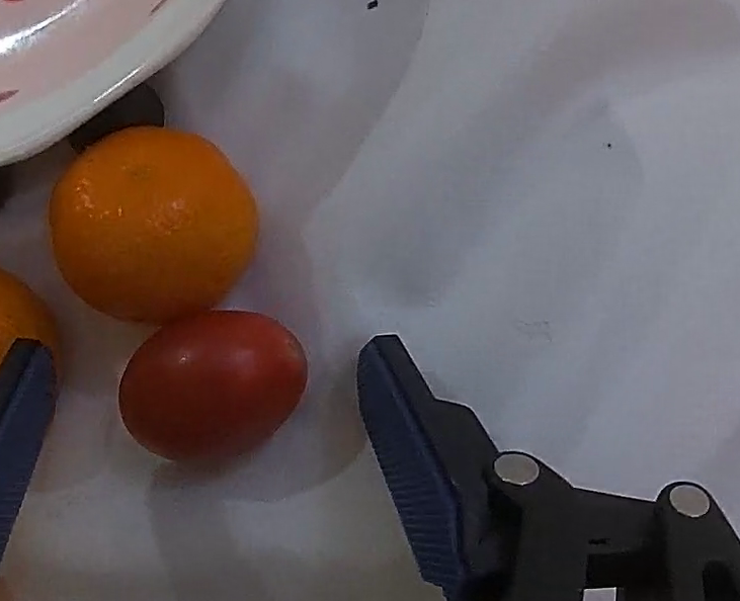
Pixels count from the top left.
Input: Of point <73, 205> and point <20, 7>, which one is farther from the camera?
a) point <73, 205> b) point <20, 7>
Output: b) point <20, 7>
Input: point <646, 328> further from lens than point <448, 511>
a) No b) Yes
Output: b) Yes
Input: Can you tell how far point <572, 410> is from the camera?
a) 12 cm b) 7 cm
Output: a) 12 cm
